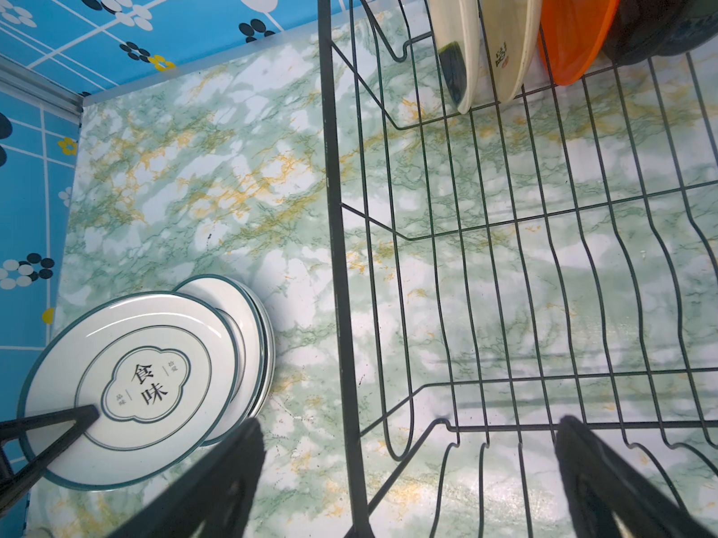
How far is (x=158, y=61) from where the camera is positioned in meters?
0.544

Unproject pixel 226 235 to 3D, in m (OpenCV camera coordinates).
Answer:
(-0.171, -0.042, 0.428)

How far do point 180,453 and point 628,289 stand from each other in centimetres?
47.0

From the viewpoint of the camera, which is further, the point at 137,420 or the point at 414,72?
the point at 137,420

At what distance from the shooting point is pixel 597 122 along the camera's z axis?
259 mm

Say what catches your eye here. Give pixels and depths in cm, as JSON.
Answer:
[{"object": "held plate", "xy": [140, 373], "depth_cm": 39.3}, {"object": "orange plate", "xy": [573, 37], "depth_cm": 21.9}]

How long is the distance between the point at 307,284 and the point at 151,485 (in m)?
0.310

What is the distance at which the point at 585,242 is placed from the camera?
0.823 feet

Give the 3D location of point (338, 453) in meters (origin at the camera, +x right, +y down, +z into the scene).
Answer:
(-0.019, 0.182, 0.327)

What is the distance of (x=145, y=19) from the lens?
0.477 metres

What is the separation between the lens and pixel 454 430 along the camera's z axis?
0.281m

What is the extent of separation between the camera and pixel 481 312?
28.4cm

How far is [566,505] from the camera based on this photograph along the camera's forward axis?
238 millimetres

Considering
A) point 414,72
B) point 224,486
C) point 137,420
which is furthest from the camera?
point 137,420

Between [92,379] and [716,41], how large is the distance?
718 millimetres

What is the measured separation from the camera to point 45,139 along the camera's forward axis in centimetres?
58.3

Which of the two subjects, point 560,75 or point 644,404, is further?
point 560,75

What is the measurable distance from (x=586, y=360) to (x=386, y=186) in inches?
10.12
